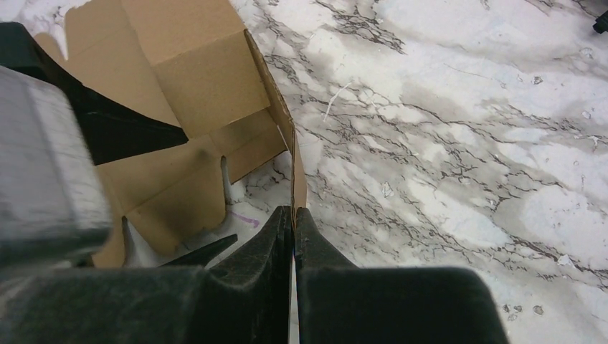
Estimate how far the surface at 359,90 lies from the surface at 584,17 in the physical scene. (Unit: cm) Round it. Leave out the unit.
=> 19
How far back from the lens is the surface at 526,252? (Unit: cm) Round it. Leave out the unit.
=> 21
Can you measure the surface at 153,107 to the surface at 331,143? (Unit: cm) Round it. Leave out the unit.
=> 15
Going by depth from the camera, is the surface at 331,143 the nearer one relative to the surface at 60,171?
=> No.
